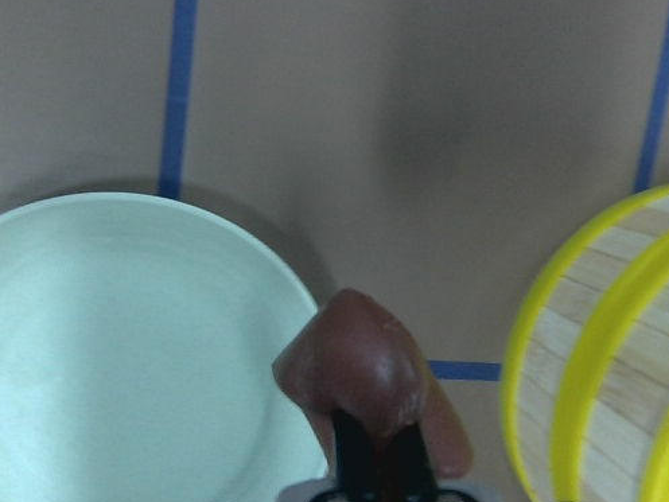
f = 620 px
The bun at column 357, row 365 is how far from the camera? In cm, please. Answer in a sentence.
The distance from the camera to the bun at column 357, row 365 is 16.0 centimetres.
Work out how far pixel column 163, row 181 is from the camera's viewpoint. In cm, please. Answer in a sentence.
Along the camera's viewing axis, pixel column 163, row 181 is 28.3 centimetres out.
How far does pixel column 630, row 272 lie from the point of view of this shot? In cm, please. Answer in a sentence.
The estimated depth of pixel column 630, row 272 from the camera is 27.4 centimetres.
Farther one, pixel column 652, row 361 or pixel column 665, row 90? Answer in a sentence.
Seen from the camera, of pixel column 652, row 361 and pixel column 665, row 90 the further one is pixel column 665, row 90.
